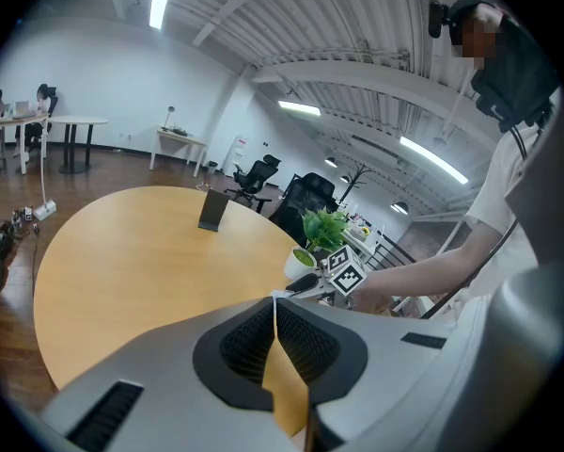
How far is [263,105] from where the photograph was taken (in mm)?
3453

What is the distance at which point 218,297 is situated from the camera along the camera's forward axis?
331 mm

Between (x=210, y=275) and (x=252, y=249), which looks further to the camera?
(x=252, y=249)

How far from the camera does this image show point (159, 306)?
0.737 feet

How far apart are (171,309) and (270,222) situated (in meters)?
0.698

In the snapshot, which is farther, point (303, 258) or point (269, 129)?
point (269, 129)

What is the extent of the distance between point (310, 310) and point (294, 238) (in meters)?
1.341

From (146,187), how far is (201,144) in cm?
242.6

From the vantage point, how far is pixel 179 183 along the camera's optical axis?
2.125 metres

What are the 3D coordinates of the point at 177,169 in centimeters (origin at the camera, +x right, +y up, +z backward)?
(-223.4, 120.2, -247.5)

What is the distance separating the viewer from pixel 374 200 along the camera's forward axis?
15.611 ft

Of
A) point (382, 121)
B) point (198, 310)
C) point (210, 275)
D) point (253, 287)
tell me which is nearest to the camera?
point (198, 310)

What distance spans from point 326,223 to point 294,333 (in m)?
0.410

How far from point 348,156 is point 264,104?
3.423 meters

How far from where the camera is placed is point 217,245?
483mm

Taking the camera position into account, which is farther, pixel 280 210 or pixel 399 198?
pixel 399 198

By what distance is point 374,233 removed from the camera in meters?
1.859

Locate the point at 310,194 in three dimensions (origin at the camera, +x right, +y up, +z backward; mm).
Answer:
(281, 308, -1358)

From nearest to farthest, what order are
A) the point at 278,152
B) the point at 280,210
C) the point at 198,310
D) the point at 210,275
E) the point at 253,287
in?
the point at 198,310 < the point at 210,275 < the point at 253,287 < the point at 280,210 < the point at 278,152

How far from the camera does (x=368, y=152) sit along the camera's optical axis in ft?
11.833

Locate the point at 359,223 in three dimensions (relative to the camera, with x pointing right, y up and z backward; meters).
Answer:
(1.618, 0.045, -2.778)

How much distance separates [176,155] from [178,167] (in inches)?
18.61

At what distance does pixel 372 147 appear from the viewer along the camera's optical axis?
126.34 inches
